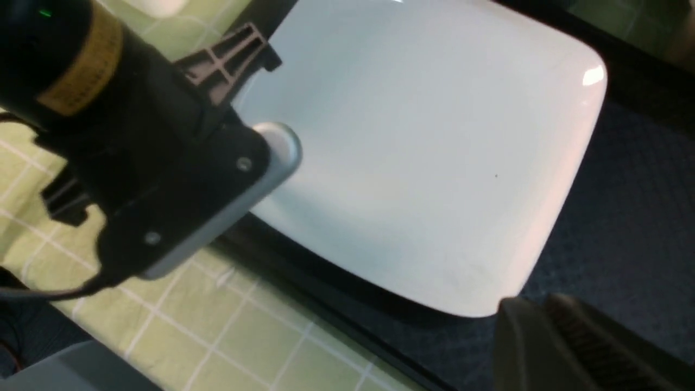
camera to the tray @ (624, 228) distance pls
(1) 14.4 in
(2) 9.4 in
1
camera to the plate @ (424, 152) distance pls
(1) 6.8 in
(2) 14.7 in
2
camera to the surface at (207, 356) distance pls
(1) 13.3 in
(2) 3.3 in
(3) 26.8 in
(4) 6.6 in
1
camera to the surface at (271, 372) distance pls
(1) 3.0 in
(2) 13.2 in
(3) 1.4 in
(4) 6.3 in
2
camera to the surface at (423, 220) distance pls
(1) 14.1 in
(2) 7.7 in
1
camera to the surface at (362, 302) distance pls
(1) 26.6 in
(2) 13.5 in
2
